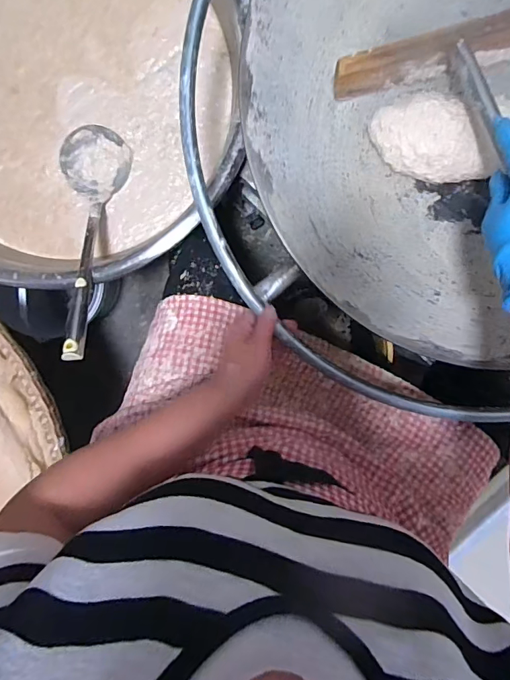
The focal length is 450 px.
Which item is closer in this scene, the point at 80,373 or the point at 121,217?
the point at 121,217

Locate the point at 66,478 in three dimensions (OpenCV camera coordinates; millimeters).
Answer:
(-162, 119, 390)

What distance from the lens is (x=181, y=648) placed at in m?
0.221

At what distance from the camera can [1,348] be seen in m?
0.640

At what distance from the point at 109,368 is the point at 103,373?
1.7cm

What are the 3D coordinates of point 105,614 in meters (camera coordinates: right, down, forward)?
(-0.079, 0.145, 0.241)

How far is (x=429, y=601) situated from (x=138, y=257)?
1.767 ft

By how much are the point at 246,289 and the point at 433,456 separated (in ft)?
1.063

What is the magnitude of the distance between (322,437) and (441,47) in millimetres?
441

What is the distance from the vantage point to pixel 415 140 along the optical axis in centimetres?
43.4

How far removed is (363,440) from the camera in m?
0.612

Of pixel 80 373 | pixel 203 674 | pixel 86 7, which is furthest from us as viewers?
pixel 80 373

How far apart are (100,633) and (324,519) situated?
0.156m

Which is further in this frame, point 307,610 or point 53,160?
point 53,160

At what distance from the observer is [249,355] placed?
0.467m

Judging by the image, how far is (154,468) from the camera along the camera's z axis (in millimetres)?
423

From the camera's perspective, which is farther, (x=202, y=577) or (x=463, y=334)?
(x=463, y=334)

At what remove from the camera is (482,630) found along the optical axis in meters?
0.271

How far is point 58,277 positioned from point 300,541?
1.685ft

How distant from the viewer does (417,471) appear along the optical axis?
570 mm

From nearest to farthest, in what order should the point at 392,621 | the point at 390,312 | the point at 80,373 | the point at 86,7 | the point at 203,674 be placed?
the point at 203,674
the point at 392,621
the point at 390,312
the point at 86,7
the point at 80,373

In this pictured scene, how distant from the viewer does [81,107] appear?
691mm

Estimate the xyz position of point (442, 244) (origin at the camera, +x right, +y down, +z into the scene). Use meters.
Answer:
(0.200, -0.102, 0.470)
